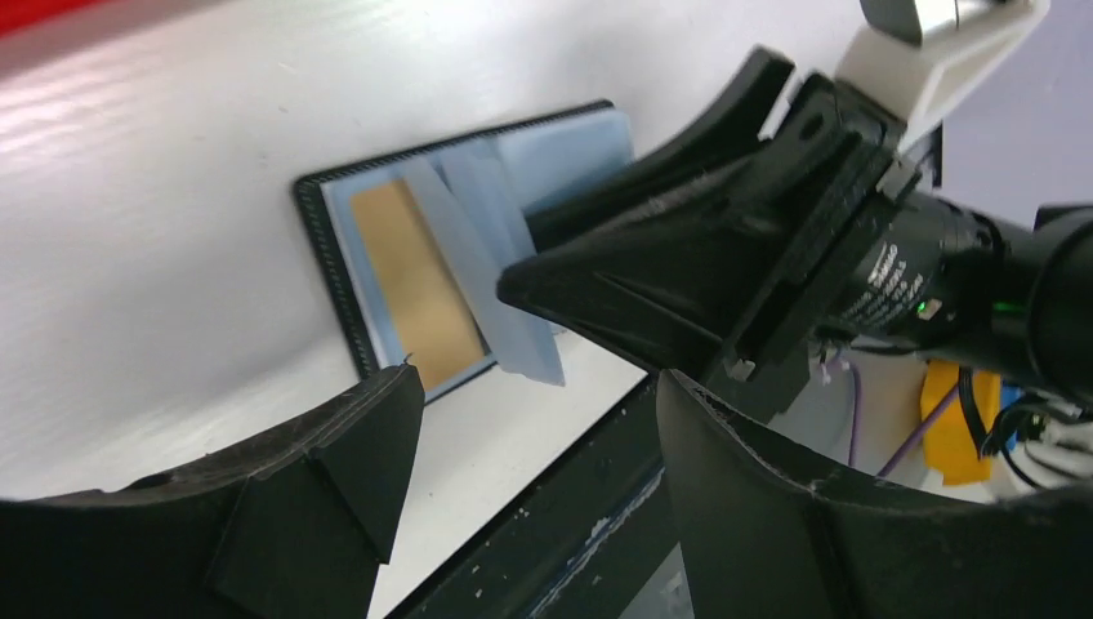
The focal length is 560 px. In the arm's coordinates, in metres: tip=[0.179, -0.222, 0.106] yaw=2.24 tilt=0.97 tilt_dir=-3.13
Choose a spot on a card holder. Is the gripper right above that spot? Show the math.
Card holder: pixel (415, 213)
Where the gripper would land: (384, 326)
Gap right in the image ≈ 0.014 m
Gap up in the image ≈ 0.044 m
Image right, in the arm's axes = (cos(yaw), sin(yaw)) = (cos(2.24), sin(2.24)) = (-0.620, 0.784)
Image up, in the arm's axes = (-sin(yaw), cos(yaw)) = (-0.784, -0.620)
Move = gap right × image right + gap up × image up = 0.014 × (-0.620, 0.784) + 0.044 × (-0.784, -0.620) = (-0.043, -0.016) m
Goal = tip + move = (0.179, -0.222) + (-0.043, -0.016) = (0.136, -0.238) m
Distance to move = √((-0.043)² + (-0.016)²) = 0.046 m
Lined up (within 0.02 m)? 0.046 ≥ 0.02, so no
